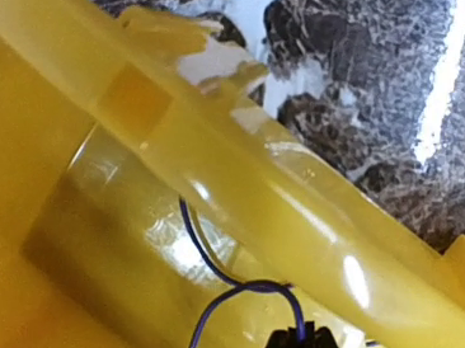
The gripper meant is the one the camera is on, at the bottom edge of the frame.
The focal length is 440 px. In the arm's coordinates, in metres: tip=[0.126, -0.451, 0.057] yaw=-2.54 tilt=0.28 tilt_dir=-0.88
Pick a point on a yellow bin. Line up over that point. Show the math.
Yellow bin: at (57, 125)
Going straight down, the gripper lands at: (304, 268)
Offset right in the picture ≈ -0.058 m
Offset up in the picture ≈ 0.051 m
Picture right, in the arm's axes = (cos(yaw), sin(yaw)) = (cos(-2.54), sin(-2.54)) = (-0.824, -0.566)
Picture up, in the arm's axes = (-sin(yaw), cos(yaw)) = (0.566, -0.824)
Move = offset right × picture right + offset up × picture up = -0.058 × (-0.824, -0.566) + 0.051 × (0.566, -0.824) = (0.077, -0.009) m
New position = tip + move = (0.126, -0.451) + (0.077, -0.009) = (0.203, -0.460) m
Distance to move = √(0.077² + (-0.009)²) = 0.078 m
Lined up before the move (within 0.02 m)? 0.078 ≥ 0.02, so no
